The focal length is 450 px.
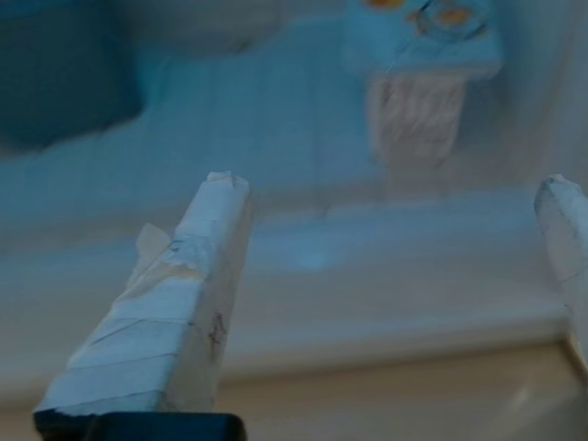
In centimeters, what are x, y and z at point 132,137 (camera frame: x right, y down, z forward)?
(-8.9, -4.7, 27.1)

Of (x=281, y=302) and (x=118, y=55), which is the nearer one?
(x=281, y=302)

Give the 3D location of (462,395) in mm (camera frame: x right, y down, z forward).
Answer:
(81, 85, 213)

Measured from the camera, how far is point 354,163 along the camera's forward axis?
0.235m

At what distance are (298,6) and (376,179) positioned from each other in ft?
0.457

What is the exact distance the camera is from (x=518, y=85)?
203 mm

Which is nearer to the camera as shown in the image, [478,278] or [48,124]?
[478,278]

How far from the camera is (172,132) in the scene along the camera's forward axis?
0.269 m

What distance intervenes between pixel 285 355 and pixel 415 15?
160 mm

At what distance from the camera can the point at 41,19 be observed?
21.7cm

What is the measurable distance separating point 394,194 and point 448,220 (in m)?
0.029

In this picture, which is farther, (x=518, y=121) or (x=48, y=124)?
(x=48, y=124)

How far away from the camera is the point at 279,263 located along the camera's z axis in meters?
0.212

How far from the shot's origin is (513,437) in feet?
0.654

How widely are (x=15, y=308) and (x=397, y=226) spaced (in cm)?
17.7

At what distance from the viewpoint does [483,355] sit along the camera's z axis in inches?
8.65

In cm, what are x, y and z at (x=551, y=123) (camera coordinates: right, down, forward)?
(10.9, -4.1, 18.2)

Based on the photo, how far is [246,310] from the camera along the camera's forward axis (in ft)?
0.667

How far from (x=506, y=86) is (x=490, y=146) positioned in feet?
0.101

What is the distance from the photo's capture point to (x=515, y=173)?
0.692ft

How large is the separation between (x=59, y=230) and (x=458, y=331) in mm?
197
